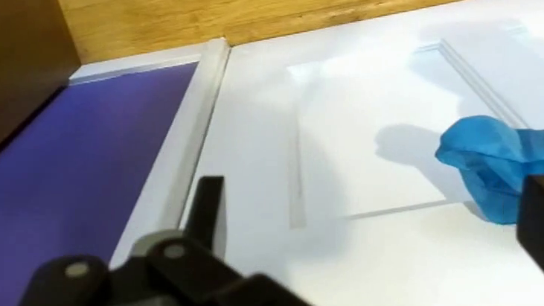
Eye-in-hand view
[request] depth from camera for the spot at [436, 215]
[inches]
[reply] The camera is 20.6 in from the spot at [436, 215].
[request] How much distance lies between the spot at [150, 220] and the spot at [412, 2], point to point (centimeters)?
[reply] Close to 89.7 cm.
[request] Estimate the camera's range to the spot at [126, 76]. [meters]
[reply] Roughly 1.218 m.
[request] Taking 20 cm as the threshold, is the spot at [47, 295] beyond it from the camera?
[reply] No.
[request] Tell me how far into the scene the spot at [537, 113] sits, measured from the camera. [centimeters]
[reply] It's about 70.4 cm away.
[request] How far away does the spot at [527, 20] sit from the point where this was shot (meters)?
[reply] I'd estimate 1.029 m.
